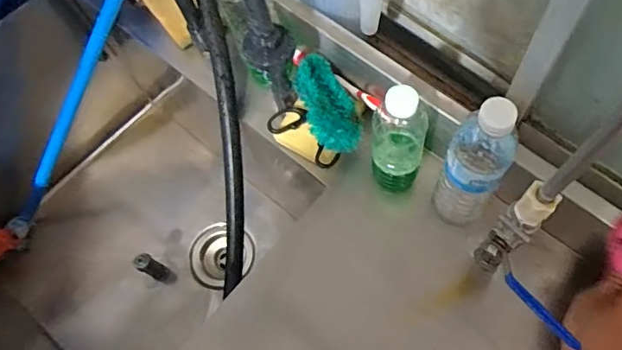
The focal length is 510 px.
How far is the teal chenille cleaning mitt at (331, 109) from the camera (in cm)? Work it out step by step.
Edge pixels: (309, 54), (347, 153)
Physical span: about 12.7 cm
Span in pixels = sqrt((347 - 309)^2 + (153 - 54)^2) = 106 px
Distance from the camera = focal length * physical span / span in pixels = 510 * 12.7 / 106 = 61.1 cm
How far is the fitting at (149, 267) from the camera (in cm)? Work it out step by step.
Edge pixels: (135, 256), (167, 279)
Physical span: about 6.8 cm
Span in pixels = sqrt((167 - 135)^2 + (279 - 256)^2) = 39 px
Distance from the camera = focal length * physical span / span in pixels = 510 * 6.8 / 39 = 88.9 cm
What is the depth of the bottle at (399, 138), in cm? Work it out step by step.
Edge pixels: (408, 85), (388, 191)
Physical span: about 11.9 cm
Span in pixels = sqrt((408 - 388)^2 + (191 - 85)^2) = 108 px
Distance from the camera = focal length * physical span / span in pixels = 510 * 11.9 / 108 = 56.2 cm
